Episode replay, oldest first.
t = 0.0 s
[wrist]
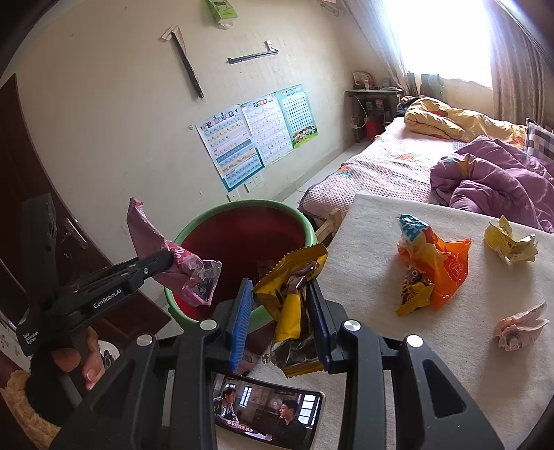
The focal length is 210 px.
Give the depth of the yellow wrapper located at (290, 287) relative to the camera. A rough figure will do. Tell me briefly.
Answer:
The camera is 11 cm from the yellow wrapper located at (290, 287).
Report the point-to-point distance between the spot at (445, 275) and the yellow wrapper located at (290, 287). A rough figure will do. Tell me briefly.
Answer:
~22 cm
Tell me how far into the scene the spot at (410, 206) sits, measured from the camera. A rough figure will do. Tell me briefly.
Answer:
Depth: 33 cm.
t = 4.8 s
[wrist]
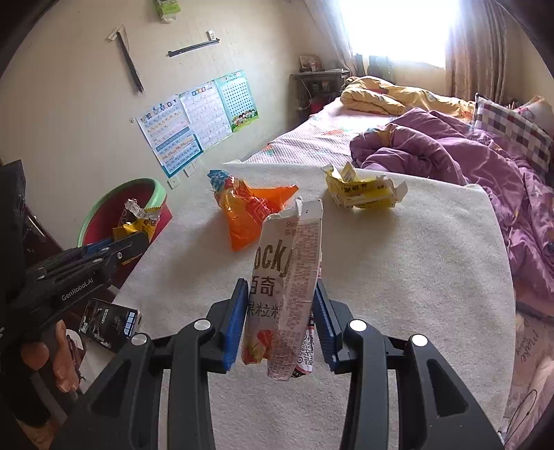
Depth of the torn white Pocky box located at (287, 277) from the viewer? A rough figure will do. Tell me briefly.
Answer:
Roughly 10 cm from the viewpoint.
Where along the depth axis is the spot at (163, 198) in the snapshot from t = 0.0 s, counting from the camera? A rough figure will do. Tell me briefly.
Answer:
I'd say 127 cm.
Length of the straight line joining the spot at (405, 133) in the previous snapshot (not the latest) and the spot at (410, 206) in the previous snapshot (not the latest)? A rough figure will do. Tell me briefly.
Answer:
Looks like 148 cm.
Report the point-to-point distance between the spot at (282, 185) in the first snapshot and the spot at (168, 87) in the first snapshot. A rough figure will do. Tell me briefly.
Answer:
133 cm
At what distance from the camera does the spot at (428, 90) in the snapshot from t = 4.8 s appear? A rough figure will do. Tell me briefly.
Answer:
That's 161 cm.
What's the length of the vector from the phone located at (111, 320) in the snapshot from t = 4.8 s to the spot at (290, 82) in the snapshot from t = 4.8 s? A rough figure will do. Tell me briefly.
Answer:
roughly 293 cm
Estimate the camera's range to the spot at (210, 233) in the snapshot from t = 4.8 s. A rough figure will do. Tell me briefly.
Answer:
About 31 cm.
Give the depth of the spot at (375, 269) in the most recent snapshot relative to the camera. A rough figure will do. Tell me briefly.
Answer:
It's about 21 cm away.
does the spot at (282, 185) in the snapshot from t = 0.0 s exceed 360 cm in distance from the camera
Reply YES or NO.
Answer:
NO
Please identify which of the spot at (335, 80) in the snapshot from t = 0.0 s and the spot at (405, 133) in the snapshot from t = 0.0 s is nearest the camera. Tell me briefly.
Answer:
That's the spot at (405, 133) in the snapshot from t = 0.0 s.
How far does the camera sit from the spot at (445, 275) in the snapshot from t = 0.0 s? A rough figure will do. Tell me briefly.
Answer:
Roughly 19 cm from the viewpoint.
